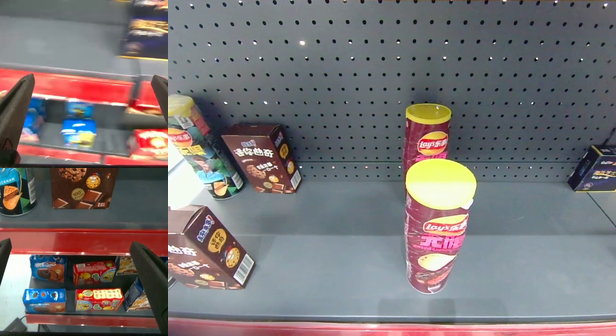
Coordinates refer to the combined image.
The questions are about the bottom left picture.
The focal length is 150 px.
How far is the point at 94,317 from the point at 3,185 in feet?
1.524

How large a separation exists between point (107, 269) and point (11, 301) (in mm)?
795

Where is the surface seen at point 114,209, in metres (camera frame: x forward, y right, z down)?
(0.239, 0.044, -0.064)

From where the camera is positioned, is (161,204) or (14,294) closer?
(161,204)

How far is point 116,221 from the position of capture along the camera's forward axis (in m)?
0.221

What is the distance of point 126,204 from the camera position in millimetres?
250

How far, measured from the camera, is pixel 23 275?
3.752 feet

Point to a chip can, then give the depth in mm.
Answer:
(9, 189), 185 mm

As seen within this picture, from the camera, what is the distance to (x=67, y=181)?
0.658 ft

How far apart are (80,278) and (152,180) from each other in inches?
14.18

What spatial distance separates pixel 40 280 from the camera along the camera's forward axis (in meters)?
0.566

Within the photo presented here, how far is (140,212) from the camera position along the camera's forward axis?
239mm

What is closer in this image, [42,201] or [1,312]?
[42,201]

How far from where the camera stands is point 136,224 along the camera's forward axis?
22.2 centimetres

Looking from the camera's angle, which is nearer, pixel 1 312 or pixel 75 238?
pixel 75 238

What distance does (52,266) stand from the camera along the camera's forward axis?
1.747 feet

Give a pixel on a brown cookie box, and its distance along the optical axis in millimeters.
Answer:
(82, 186), 209 millimeters

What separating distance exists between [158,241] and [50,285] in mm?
424

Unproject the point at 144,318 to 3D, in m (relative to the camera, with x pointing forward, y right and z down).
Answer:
(0.529, 0.194, 0.214)
